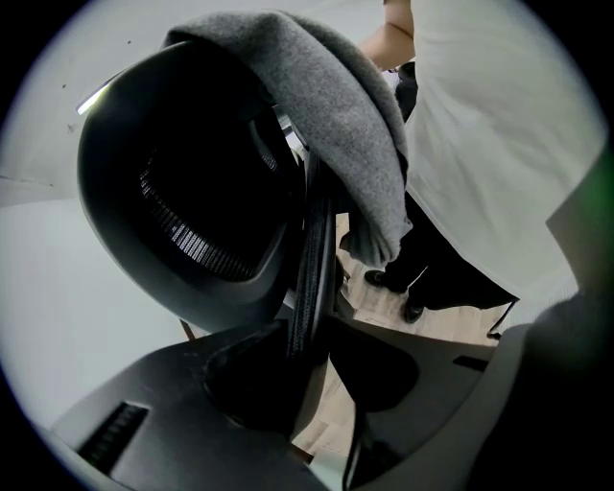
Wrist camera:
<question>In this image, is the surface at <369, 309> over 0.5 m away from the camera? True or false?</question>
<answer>true</answer>
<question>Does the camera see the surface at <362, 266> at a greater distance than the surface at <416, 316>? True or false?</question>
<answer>true</answer>
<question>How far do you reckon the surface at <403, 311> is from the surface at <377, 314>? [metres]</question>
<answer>0.202 m or so.</answer>
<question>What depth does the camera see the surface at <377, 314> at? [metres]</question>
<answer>Its depth is about 0.969 m.</answer>
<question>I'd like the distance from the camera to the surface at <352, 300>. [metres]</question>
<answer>The depth is 1.076 m.</answer>
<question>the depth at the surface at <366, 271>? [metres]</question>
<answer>It's 1.155 m away.</answer>
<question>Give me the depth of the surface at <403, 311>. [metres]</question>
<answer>I'd estimate 0.919 m.</answer>
